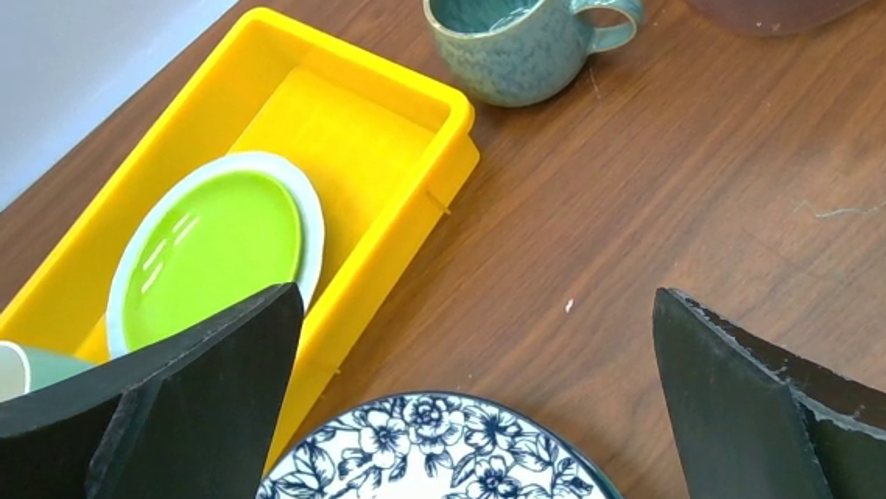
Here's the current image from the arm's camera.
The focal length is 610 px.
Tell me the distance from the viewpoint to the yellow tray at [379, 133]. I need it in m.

0.466 metres

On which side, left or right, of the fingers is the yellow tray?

left

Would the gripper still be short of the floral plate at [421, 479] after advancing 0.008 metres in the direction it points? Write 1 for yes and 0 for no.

1

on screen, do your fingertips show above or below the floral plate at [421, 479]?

above

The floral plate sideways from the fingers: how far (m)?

0.036 metres to the left

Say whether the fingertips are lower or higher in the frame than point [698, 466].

higher

